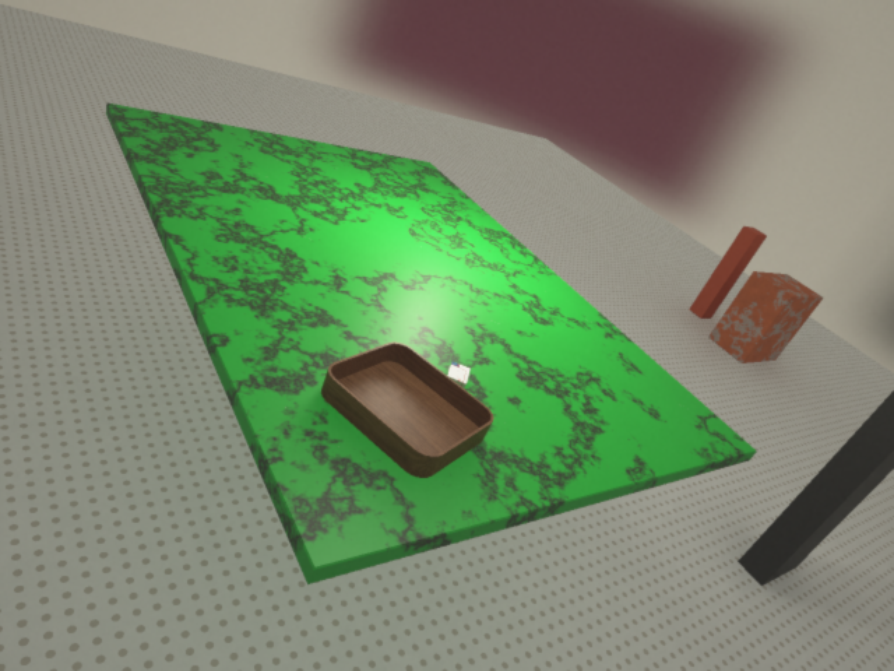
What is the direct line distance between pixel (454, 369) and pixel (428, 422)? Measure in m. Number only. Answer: 0.154
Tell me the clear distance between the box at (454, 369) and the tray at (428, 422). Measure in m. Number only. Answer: 0.037
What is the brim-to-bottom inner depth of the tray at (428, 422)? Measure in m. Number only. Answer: 0.038
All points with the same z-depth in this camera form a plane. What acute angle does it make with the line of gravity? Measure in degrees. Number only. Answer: 29
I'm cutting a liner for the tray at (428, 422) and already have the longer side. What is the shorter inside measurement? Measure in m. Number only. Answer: 0.176
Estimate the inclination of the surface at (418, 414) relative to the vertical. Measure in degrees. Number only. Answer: 90
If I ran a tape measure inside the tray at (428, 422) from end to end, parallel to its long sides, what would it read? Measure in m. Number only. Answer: 0.211
